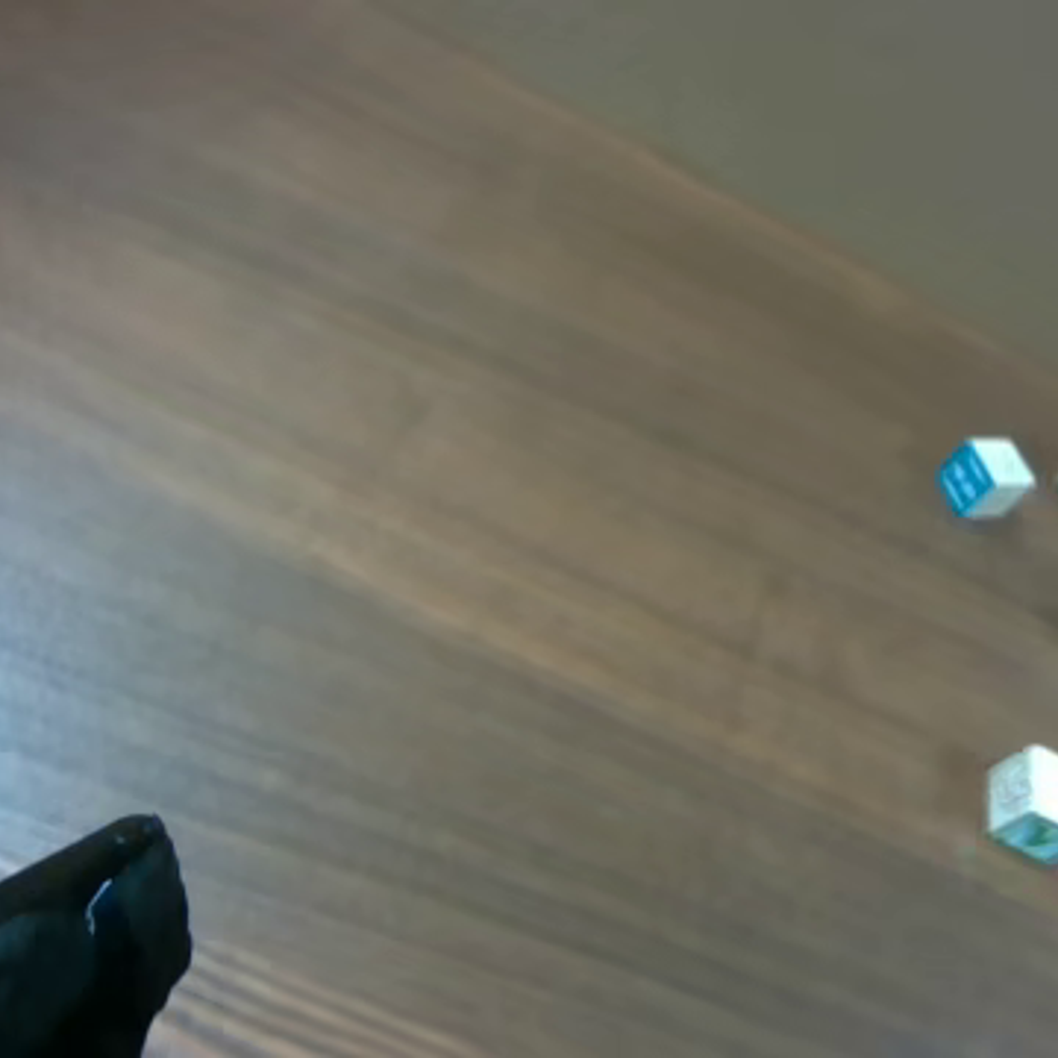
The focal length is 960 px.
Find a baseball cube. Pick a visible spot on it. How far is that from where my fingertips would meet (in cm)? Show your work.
Where the fingertips would meet: pixel (638, 869), depth ≈ 9.5 cm
Baseball cube: pixel (983, 474), depth ≈ 48.6 cm
Ahead = object depth − fingertip depth = 48.6 − 9.5 = 39.1 cm
Right of the fingertips ≈ 17.2 cm
Down from the fingertips ≈ -6.3 cm
Straight-line distance = √(ahead² + right² + down²) = √(39.1² + 17.2² + (-6.3)²) = 43.2 cm
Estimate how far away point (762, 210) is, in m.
0.611
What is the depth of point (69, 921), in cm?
7.8
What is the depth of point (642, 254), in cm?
53.3
